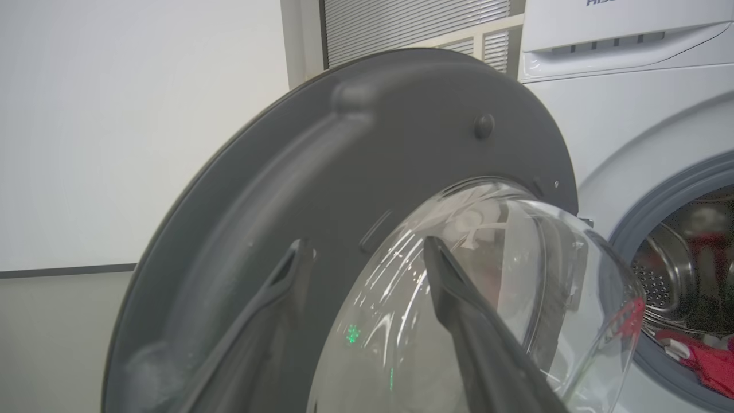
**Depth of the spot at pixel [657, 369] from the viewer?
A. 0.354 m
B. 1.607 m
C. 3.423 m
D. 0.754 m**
A

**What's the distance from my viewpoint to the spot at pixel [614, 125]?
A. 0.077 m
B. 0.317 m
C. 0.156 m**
B

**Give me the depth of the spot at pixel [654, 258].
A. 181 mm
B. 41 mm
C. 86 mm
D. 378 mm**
D

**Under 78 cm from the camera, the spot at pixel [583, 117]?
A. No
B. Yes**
B

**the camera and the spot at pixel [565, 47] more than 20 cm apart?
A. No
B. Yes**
B

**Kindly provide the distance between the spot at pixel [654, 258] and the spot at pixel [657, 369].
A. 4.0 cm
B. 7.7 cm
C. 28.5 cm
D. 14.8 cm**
D

